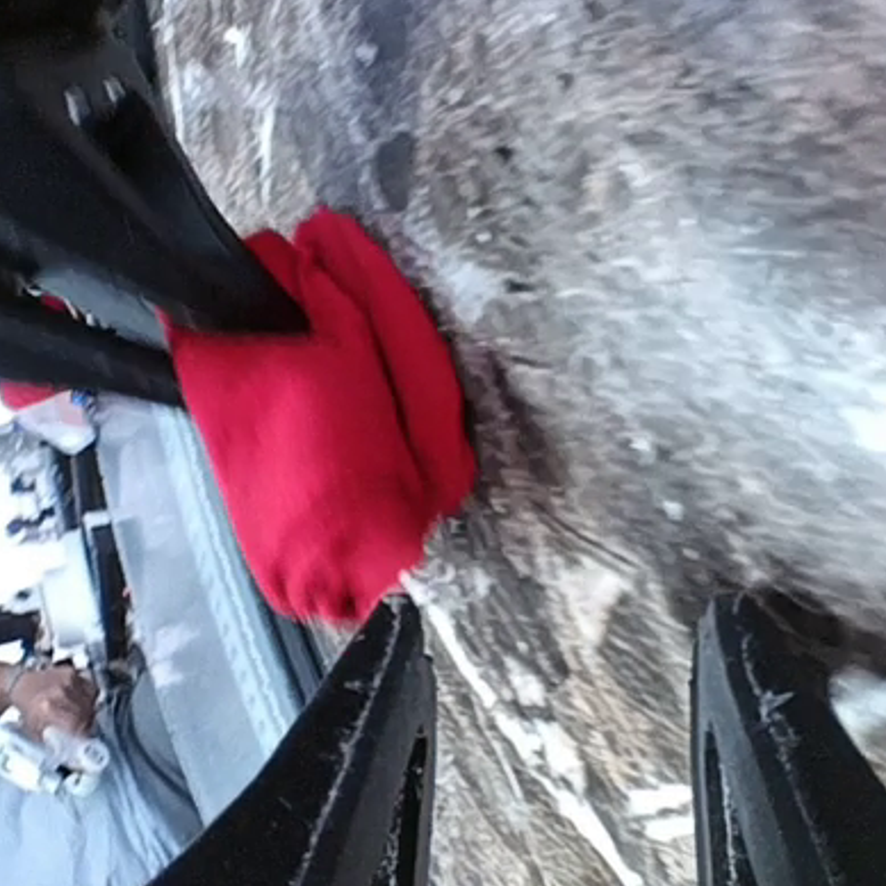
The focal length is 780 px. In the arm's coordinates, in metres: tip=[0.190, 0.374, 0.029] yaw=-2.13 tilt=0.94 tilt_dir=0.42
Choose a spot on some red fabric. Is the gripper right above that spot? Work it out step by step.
Red fabric: at (333, 433)
Where the gripper would land: (698, 584)
Offset right in the picture ≈ -0.050 m
Offset up in the picture ≈ 0.015 m
Picture right, in the arm's axes = (cos(yaw), sin(yaw)) = (cos(-2.13), sin(-2.13)) = (-0.531, -0.848)
Picture up, in the arm's axes = (-sin(yaw), cos(yaw)) = (0.848, -0.531)
Move = offset right × picture right + offset up × picture up = -0.050 × (-0.531, -0.848) + 0.015 × (0.848, -0.531) = (0.039, 0.034) m
Goal = tip + move = (0.190, 0.374) + (0.039, 0.034) = (0.229, 0.408) m
Distance to move = √(0.039² + 0.034²) = 0.052 m
Lined up (within 0.02 m)? 0.052 ≥ 0.02, so no
